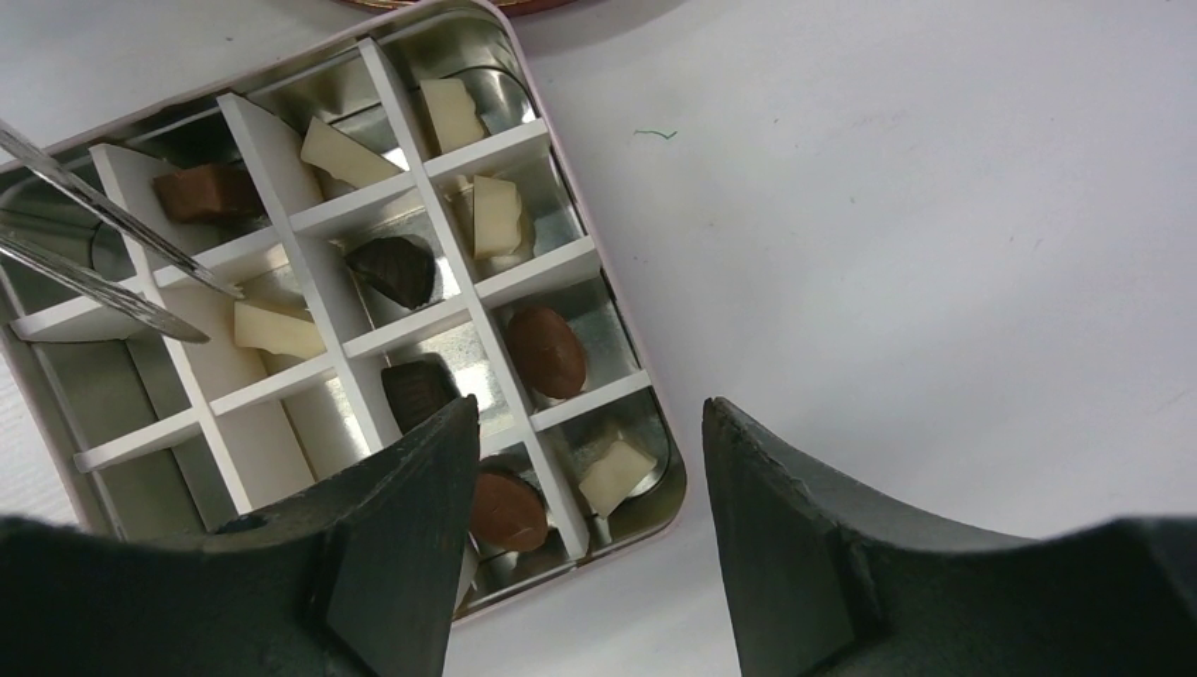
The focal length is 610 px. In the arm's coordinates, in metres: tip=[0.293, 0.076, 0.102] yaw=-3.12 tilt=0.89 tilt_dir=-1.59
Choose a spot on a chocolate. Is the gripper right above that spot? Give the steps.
Chocolate: at (388, 261)
Spot straight below the gripper: (583, 395)
Gap right in the picture ≈ -0.068 m
Gap up in the picture ≈ 0.044 m
Picture right, in the arm's axes = (cos(yaw), sin(yaw)) = (cos(-3.12), sin(-3.12)) = (-1.000, -0.022)
Picture up, in the arm's axes = (-sin(yaw), cos(yaw)) = (0.022, -1.000)
Move = gap right * picture right + gap up * picture up = -0.068 * (-1.000, -0.022) + 0.044 * (0.022, -1.000) = (0.069, -0.043) m
Goal = tip + move = (0.293, 0.076) + (0.069, -0.043) = (0.362, 0.033) m
Distance to move = sqrt(0.069^2 + (-0.043)^2) = 0.081 m
Lined up (within 0.02 m)? 0.081 >= 0.02, so no
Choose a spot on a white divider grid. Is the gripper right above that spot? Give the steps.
White divider grid: at (235, 415)
Spot straight below the gripper: (583, 395)
Gap right in the picture ≈ -0.112 m
Gap up in the picture ≈ -0.008 m
Picture right, in the arm's axes = (cos(yaw), sin(yaw)) = (cos(-3.12), sin(-3.12)) = (-1.000, -0.022)
Picture up, in the arm's axes = (-sin(yaw), cos(yaw)) = (0.022, -1.000)
Move = gap right * picture right + gap up * picture up = -0.112 * (-1.000, -0.022) + (-0.008) * (0.022, -1.000) = (0.112, 0.010) m
Goal = tip + move = (0.293, 0.076) + (0.112, 0.010) = (0.405, 0.086) m
Distance to move = sqrt(0.112^2 + 0.010^2) = 0.112 m
Lined up (within 0.02 m)? 0.112 >= 0.02, so no
